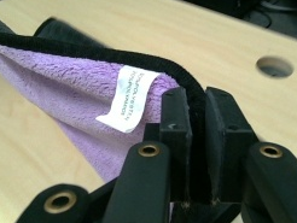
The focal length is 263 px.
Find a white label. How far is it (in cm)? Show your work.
Location: (128, 97)
Opposite edges: (116, 90), (144, 104)
Apparent span = √((144 - 116)² + (104 - 90)²) = 31 px
Actual span ≈ 1.4 cm
Depth = focal length × actual span / apparent span = 263 × 1.4 / 31 = 11.9 cm
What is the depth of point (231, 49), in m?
0.394
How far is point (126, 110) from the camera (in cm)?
12.2
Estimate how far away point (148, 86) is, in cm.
11.0
